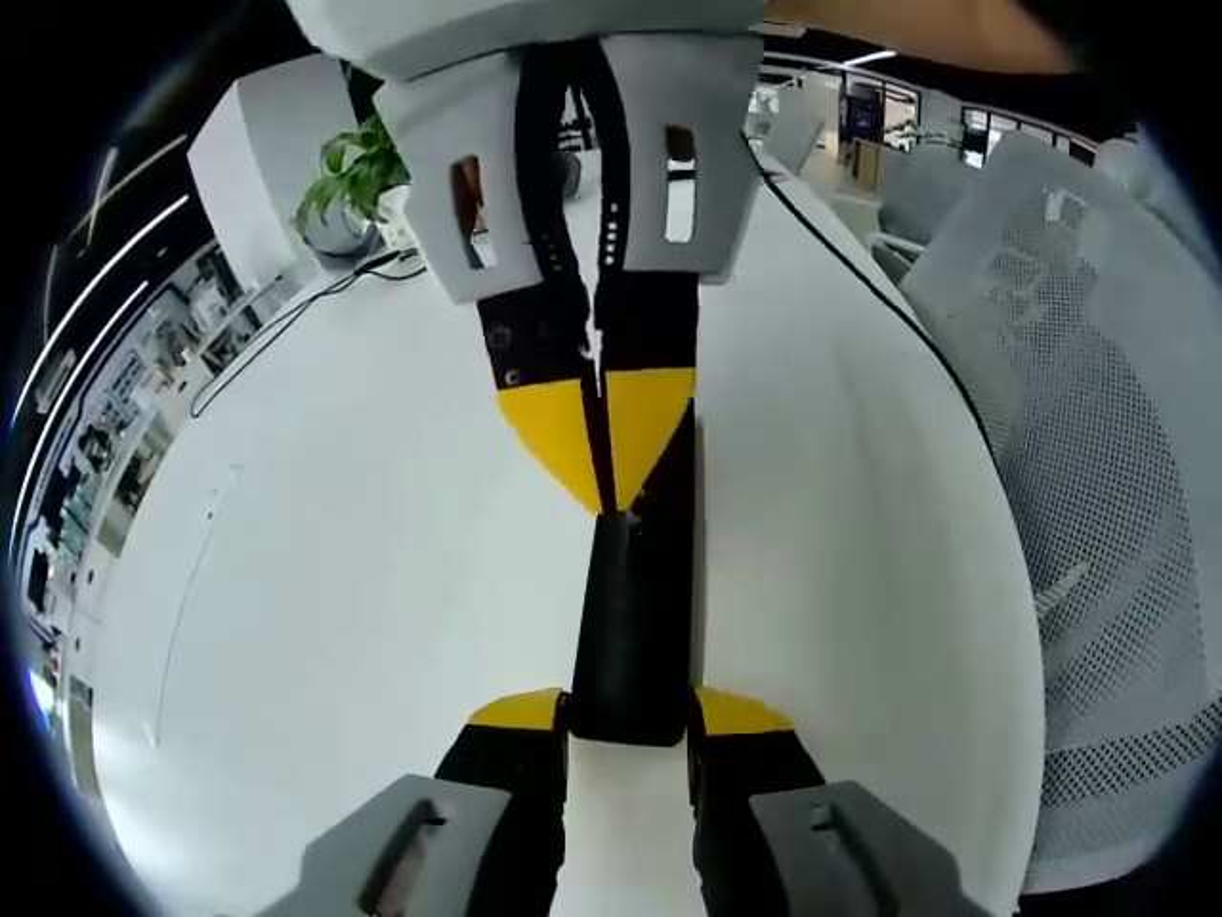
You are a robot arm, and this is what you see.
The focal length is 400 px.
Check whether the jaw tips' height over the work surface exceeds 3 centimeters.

no

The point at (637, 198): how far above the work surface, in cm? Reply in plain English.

It's 12.5 centimeters up.

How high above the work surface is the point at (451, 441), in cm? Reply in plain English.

Its height is 0.0 centimeters.

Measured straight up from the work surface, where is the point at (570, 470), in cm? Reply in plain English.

Its height is 6.1 centimeters.

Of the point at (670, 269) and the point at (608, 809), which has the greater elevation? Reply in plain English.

The point at (670, 269) is higher.

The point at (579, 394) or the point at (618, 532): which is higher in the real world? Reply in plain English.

It's the point at (579, 394).

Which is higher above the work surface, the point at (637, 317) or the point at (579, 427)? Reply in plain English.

It's the point at (637, 317).

